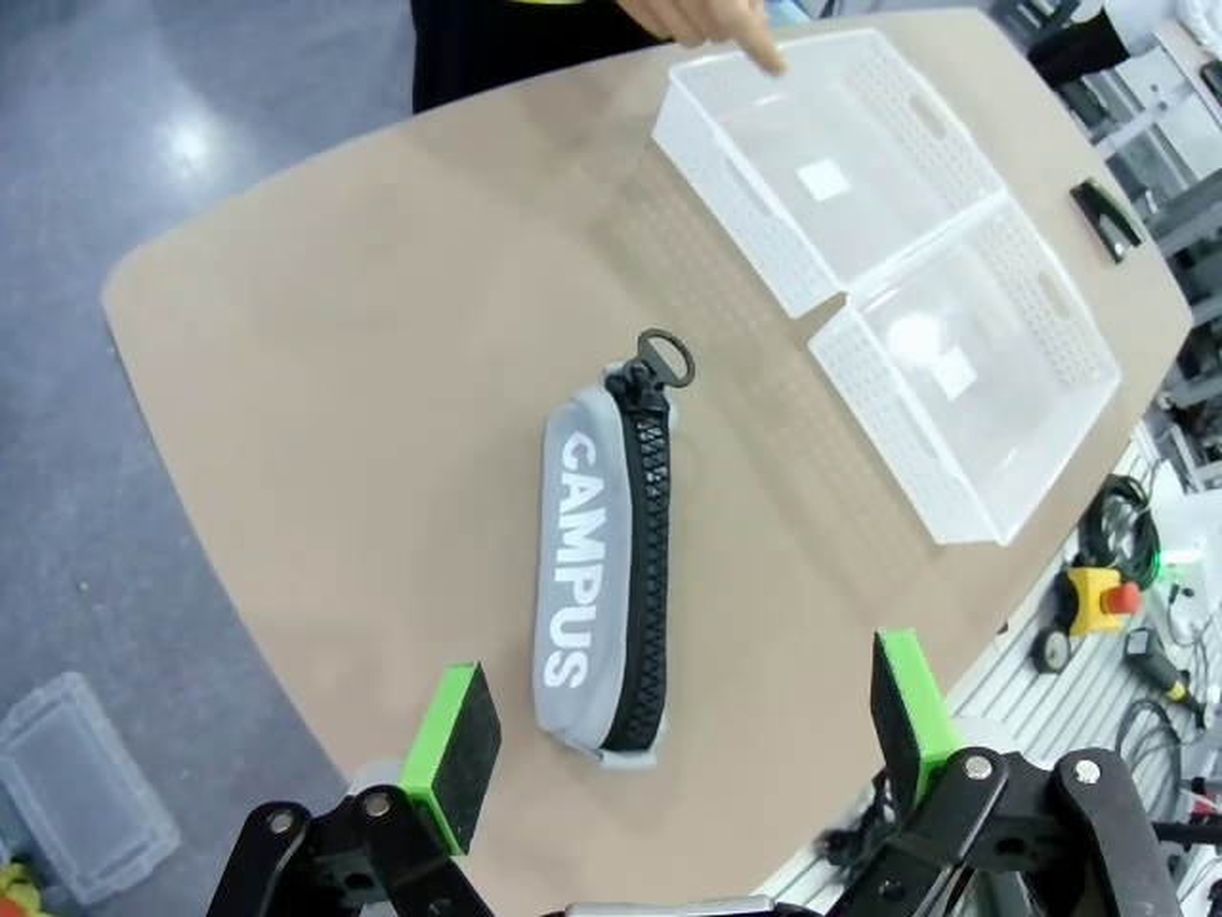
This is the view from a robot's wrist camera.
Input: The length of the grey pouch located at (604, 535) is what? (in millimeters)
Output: 210
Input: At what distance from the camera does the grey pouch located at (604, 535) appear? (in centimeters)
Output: 37.9
